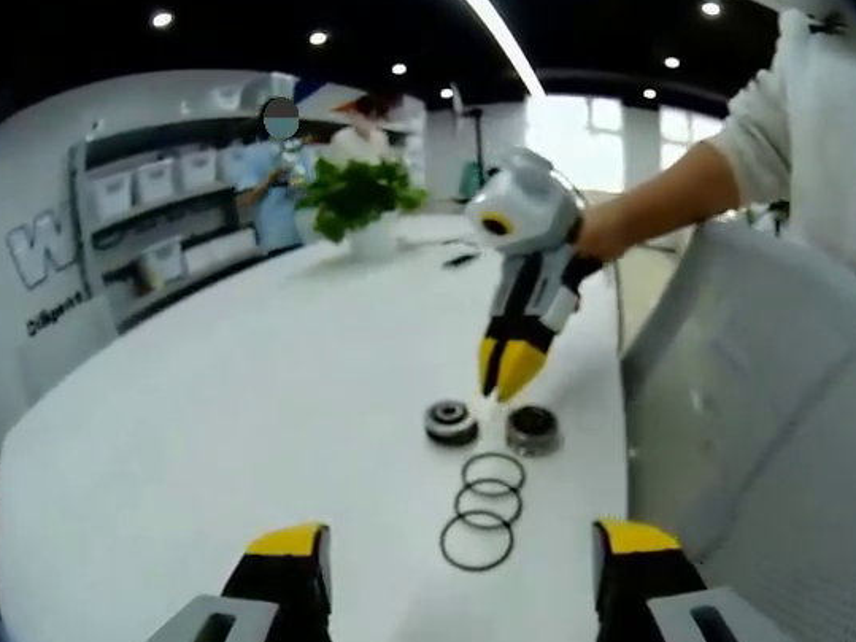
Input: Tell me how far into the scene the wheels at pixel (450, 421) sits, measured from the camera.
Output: It's roughly 25.6 cm from the lens.
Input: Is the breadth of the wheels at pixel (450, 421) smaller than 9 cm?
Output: yes
